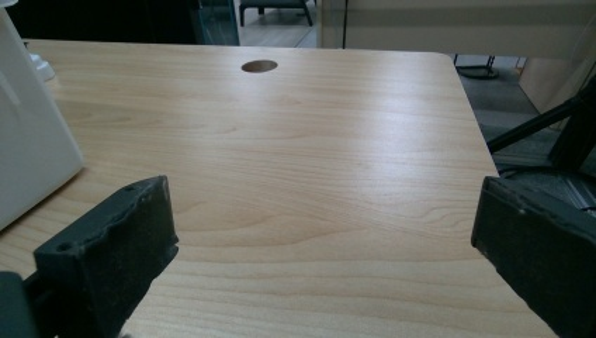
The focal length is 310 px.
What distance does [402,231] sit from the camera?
0.18m

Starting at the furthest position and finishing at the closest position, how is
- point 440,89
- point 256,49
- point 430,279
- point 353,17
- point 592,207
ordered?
1. point 353,17
2. point 592,207
3. point 256,49
4. point 440,89
5. point 430,279

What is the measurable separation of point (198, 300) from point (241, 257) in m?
0.03

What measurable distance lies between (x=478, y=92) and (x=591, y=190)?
846mm

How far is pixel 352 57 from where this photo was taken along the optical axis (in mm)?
429

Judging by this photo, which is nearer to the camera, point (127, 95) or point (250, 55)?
point (127, 95)

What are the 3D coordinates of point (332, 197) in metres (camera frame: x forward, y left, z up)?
(0.208, -0.024, -0.020)

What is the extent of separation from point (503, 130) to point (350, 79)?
1431 mm

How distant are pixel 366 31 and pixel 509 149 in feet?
2.66

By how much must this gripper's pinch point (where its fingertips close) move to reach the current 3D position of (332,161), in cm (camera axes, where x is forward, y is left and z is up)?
(12.8, -1.9, 1.2)

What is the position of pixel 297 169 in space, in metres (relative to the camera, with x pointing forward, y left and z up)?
(0.234, 0.000, -0.001)

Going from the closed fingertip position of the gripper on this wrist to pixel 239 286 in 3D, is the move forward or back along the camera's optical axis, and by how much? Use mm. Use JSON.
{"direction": "forward", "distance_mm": 47}

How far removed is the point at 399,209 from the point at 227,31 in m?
1.97

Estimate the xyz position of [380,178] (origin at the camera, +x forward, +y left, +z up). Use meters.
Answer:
(0.222, -0.060, -0.007)

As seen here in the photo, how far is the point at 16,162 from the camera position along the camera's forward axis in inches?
7.51

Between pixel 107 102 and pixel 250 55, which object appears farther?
pixel 250 55

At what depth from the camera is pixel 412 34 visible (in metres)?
1.32

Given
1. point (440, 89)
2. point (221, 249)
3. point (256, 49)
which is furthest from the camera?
point (256, 49)

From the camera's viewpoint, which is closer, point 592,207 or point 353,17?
point 592,207

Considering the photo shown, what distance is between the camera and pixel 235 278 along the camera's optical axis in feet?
0.54

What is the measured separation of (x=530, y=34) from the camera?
1222mm

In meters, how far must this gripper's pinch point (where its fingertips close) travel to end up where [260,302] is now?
0.08

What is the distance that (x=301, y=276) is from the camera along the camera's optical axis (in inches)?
6.38

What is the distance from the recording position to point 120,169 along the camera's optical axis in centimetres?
24.3

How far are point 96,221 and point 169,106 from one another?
0.29m

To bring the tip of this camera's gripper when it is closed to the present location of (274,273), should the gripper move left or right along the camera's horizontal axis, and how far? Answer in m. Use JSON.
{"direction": "left", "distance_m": 0.021}

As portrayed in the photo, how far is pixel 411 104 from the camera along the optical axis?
0.31m
